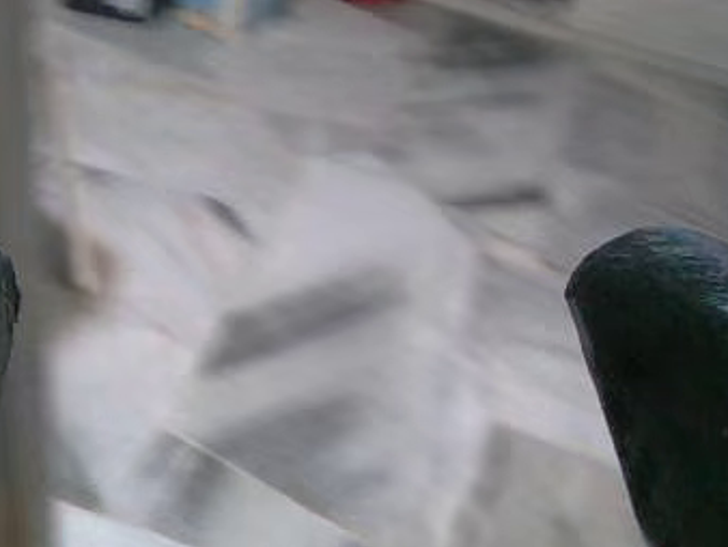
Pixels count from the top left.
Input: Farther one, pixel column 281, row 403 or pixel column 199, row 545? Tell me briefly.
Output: I think pixel column 281, row 403.
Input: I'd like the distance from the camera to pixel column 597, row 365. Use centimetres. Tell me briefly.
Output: It's 10.2 cm away.
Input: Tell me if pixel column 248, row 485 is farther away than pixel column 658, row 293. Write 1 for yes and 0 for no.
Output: 1
